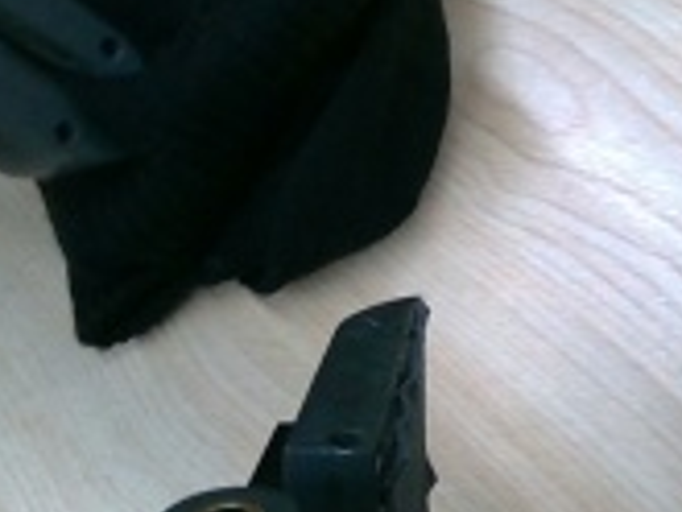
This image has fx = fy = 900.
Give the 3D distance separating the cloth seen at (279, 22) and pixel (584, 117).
Close to 5.4 centimetres.

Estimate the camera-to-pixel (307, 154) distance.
The camera is 15.9 centimetres from pixel (307, 154).

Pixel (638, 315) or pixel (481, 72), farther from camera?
Pixel (481, 72) is further away.

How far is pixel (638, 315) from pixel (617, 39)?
Straight line: 5.1 centimetres.

